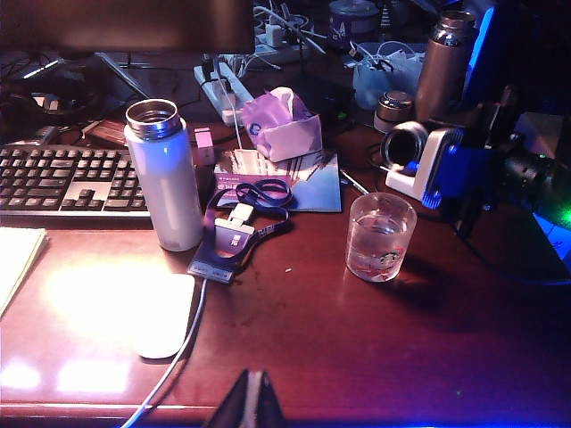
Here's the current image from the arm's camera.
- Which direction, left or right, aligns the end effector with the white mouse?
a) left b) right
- a)
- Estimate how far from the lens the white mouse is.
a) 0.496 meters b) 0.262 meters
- a)
